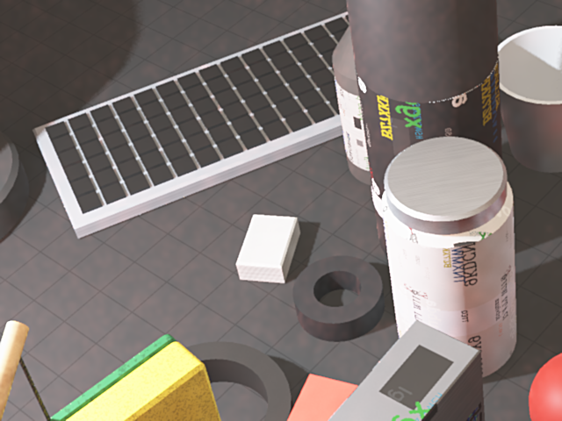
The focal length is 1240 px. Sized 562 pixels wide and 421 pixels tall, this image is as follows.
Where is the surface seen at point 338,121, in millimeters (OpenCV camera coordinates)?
(44, -68, 951)

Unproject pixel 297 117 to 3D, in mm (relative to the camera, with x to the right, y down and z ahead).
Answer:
(13, -72, 957)

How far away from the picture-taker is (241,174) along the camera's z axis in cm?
94.2

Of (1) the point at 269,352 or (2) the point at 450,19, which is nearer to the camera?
(2) the point at 450,19

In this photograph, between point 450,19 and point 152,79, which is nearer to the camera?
point 450,19

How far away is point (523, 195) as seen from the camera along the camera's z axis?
885mm

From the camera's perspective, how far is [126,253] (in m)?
0.903

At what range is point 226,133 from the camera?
95.6 centimetres

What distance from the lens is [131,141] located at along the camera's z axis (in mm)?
969

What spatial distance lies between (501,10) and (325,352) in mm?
381

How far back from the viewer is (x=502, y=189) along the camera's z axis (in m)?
0.685

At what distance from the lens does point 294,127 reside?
3.113ft

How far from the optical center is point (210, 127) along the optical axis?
96.5 cm

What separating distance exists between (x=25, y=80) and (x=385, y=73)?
446mm

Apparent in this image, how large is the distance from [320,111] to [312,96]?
0.80 inches

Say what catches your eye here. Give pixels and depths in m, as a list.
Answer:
- block [268, 248]: 0.860 m

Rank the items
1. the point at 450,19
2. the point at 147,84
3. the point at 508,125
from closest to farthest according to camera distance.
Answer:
the point at 450,19
the point at 508,125
the point at 147,84

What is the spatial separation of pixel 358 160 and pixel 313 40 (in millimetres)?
161
